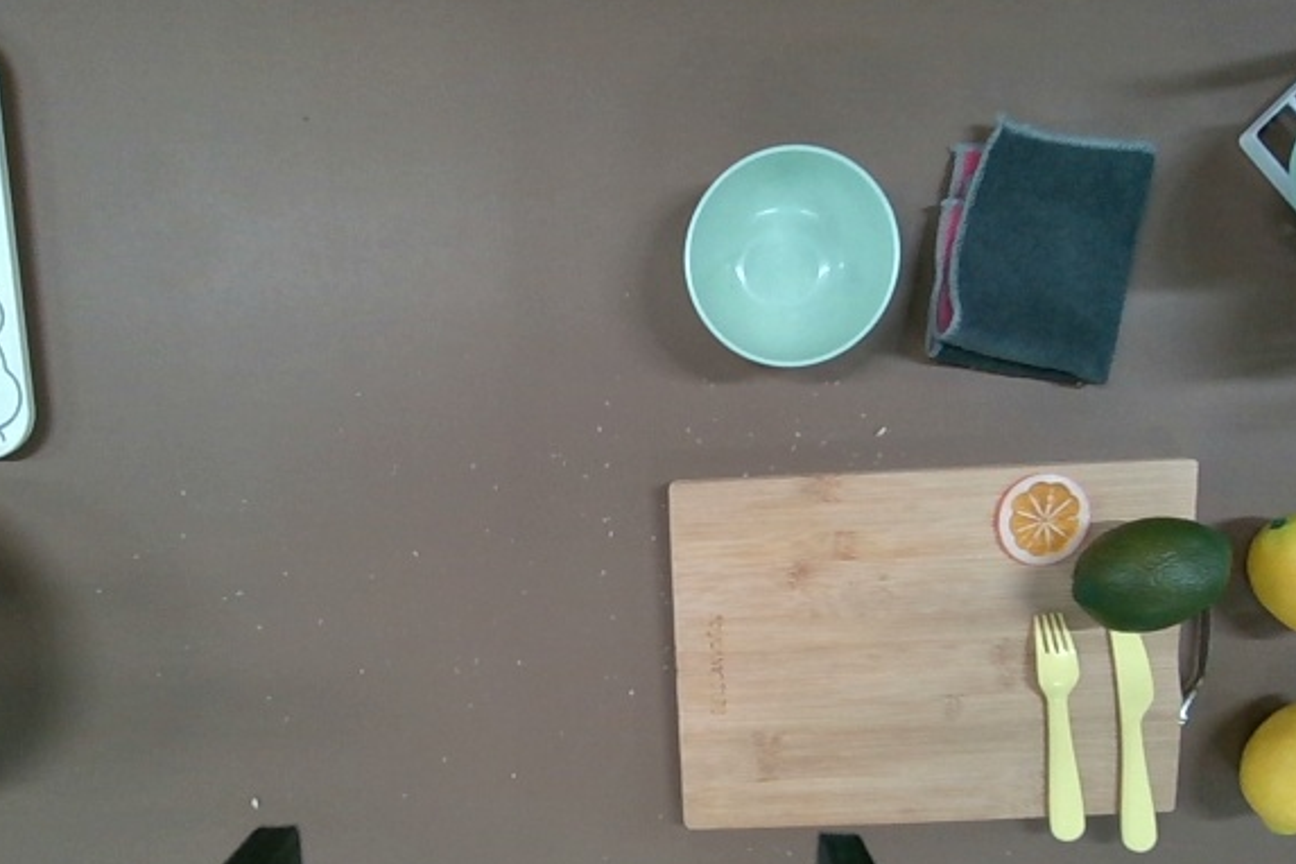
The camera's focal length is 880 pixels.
Prompt: Hey, how wide's the orange slice (mm)? No need to be exact. Write numbers in words.
Response: Fifty-six millimetres.

Prompt: What would you say the width of the pale green bowl at (792, 243) is (mm)? No need to be exact. Write numbers in words.
Response: One hundred eighteen millimetres.

